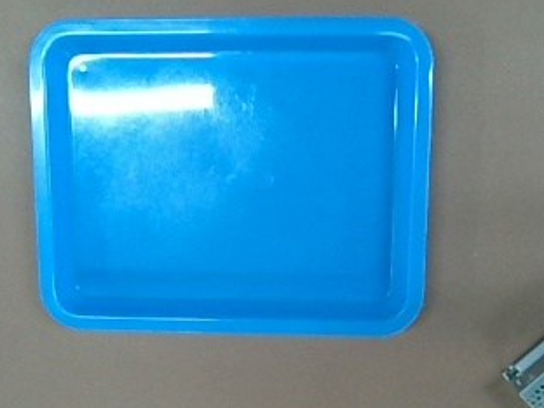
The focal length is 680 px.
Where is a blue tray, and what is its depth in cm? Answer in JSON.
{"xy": [232, 164], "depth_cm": 59.4}
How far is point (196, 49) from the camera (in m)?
0.577
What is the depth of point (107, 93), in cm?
58.8
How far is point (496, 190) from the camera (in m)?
0.588
